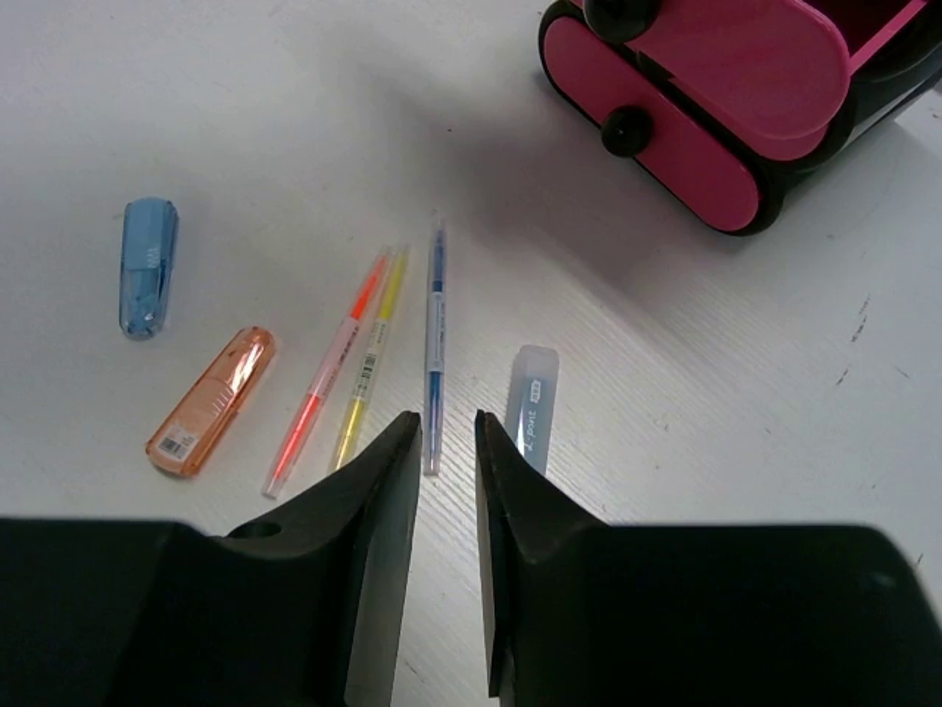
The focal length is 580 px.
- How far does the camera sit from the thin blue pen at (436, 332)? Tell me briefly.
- Estimated at 32.1 centimetres.
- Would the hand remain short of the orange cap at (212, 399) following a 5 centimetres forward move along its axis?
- yes
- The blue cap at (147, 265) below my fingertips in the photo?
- No.
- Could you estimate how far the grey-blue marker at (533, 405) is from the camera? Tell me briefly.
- About 31.2 centimetres.
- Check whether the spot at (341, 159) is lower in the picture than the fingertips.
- No.
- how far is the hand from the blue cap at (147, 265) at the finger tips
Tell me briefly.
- 25.0 centimetres away.
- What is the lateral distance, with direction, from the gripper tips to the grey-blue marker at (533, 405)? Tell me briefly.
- Approximately 3.9 centimetres right.
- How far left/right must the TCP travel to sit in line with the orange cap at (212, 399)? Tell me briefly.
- For the orange cap at (212, 399): 12.5 centimetres left.
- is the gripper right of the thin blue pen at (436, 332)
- yes
